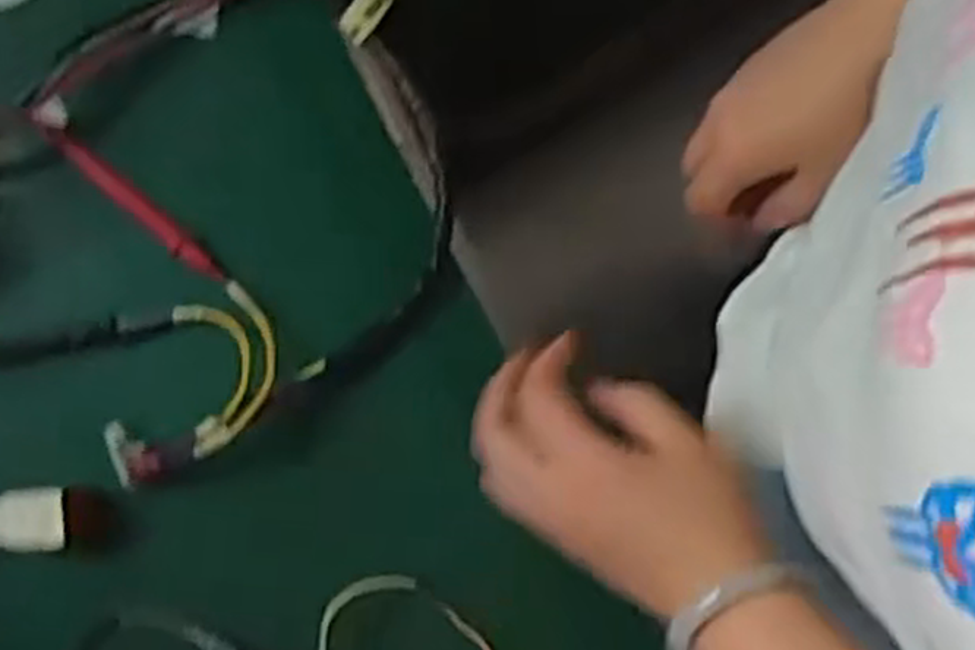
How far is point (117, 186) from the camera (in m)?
0.577
